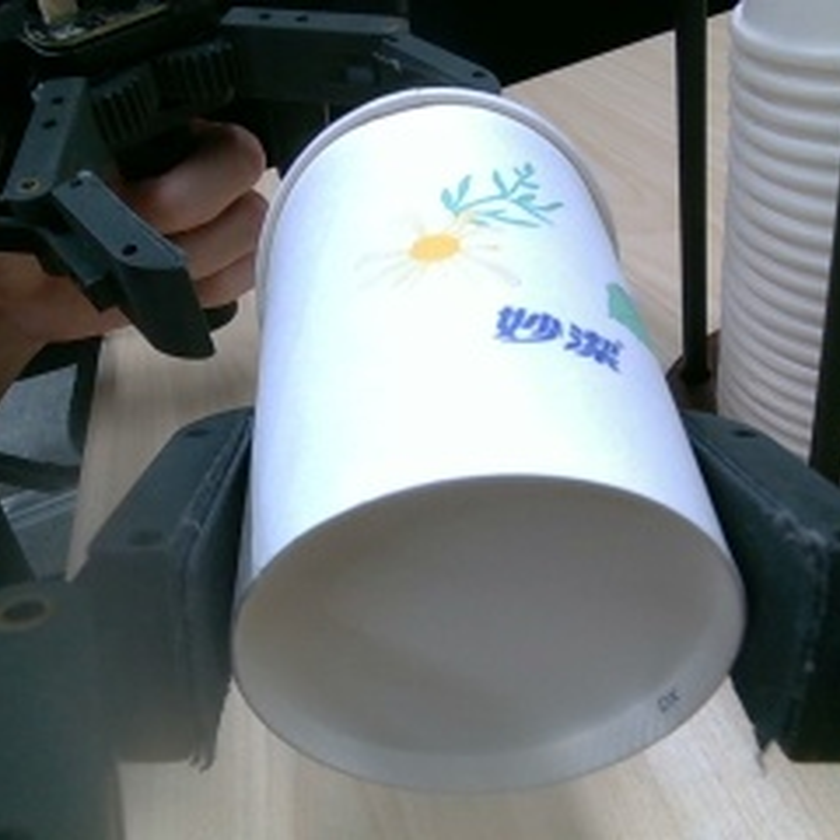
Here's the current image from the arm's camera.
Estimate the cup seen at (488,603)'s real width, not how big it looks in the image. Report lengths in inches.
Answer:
around 1.6 in
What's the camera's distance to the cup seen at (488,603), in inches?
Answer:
around 2.6 in
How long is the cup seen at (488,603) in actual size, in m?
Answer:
around 0.087 m
